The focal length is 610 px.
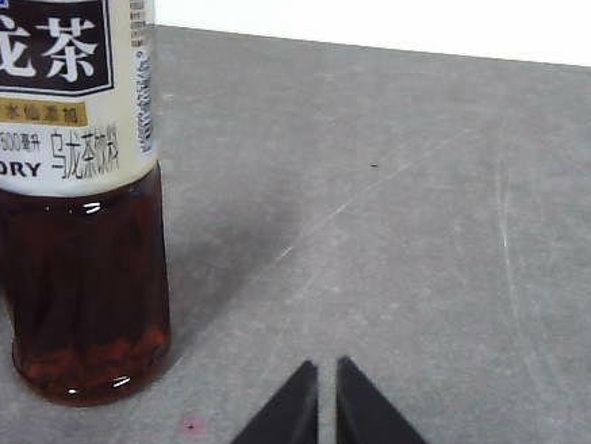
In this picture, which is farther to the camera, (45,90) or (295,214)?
(295,214)

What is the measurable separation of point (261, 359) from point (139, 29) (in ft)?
0.510

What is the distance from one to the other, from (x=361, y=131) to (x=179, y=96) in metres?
0.157

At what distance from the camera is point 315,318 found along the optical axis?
30.5 cm

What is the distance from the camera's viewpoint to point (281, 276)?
331 millimetres

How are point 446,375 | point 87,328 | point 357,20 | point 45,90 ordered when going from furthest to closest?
point 357,20
point 446,375
point 87,328
point 45,90

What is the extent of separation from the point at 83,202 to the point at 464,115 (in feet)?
1.375

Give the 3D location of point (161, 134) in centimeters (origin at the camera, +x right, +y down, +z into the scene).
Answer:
(-9.9, -6.5, 46.0)

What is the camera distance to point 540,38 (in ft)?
2.213

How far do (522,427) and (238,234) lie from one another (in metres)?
0.186

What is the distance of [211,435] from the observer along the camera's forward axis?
0.801 feet

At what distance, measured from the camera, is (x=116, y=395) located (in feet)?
0.827

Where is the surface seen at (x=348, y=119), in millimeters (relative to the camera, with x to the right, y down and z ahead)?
(45, -87, 516)

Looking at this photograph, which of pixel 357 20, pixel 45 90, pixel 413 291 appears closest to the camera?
pixel 45 90

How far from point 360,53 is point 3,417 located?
53.2 cm

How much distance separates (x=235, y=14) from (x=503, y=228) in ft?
1.372

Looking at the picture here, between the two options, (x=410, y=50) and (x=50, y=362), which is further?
(x=410, y=50)

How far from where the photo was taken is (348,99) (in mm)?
554

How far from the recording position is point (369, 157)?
461 mm

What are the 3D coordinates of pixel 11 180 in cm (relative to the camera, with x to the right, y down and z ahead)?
(-8.8, -1.3, 19.4)

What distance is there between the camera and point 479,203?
41.5 cm

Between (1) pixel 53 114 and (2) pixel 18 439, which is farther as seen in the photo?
(2) pixel 18 439

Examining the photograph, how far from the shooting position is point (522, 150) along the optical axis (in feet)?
1.625
